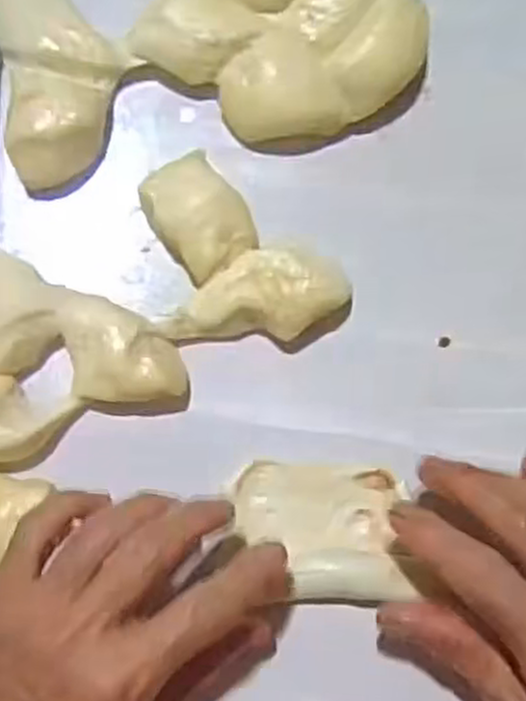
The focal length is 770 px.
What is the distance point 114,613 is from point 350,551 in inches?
4.57

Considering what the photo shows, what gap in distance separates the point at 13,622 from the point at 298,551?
12.7cm

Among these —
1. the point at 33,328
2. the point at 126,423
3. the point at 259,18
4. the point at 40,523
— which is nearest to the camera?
the point at 40,523

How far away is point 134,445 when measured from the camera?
52.5cm

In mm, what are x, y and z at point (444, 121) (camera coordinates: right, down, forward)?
(106, -132, 510)

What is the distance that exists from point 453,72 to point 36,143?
269mm

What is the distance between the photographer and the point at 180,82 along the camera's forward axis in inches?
14.56

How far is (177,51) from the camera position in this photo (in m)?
0.364

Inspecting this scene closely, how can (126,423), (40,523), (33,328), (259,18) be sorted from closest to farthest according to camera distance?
(40,523), (33,328), (259,18), (126,423)

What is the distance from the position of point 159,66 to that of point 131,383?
0.470ft

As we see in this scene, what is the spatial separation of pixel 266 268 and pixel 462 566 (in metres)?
0.149

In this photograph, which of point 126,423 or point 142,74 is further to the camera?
point 126,423

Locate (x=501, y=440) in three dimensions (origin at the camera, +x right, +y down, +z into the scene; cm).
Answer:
(14.5, 5.8, 48.6)

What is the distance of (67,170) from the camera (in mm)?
355

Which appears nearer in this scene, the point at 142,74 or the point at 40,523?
the point at 40,523

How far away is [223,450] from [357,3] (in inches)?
10.88

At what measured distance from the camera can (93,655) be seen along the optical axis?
0.826 feet

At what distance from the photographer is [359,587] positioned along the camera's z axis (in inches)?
12.64

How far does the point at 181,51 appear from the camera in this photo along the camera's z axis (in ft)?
1.196

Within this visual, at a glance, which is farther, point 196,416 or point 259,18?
point 196,416

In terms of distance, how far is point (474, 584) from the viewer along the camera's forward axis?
0.280 m

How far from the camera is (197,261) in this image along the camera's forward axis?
348 millimetres

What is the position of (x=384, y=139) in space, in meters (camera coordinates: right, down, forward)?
(0.072, -0.124, 0.513)
